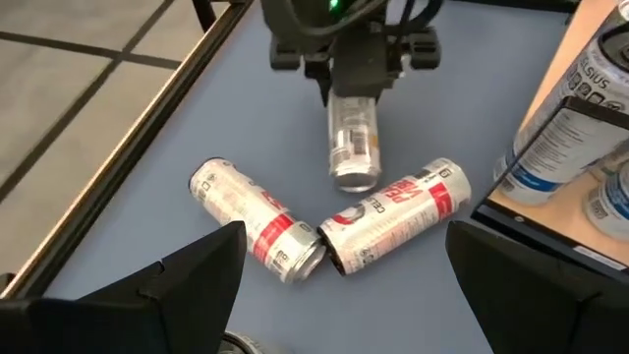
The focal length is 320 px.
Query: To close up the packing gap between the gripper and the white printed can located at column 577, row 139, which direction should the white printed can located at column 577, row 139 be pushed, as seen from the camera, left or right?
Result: left
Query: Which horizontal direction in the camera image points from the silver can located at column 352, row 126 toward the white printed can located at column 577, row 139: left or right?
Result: right
